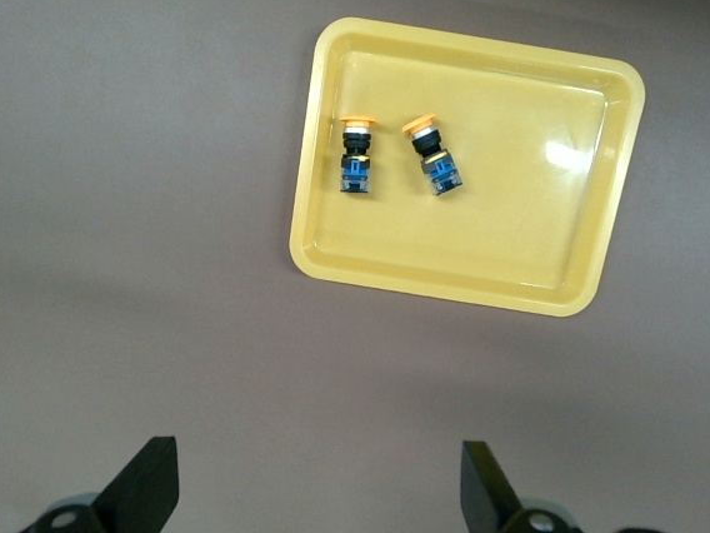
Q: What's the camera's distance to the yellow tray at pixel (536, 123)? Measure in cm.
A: roughly 51.0 centimetres
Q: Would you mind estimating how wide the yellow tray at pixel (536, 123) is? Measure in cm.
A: roughly 33.2 centimetres
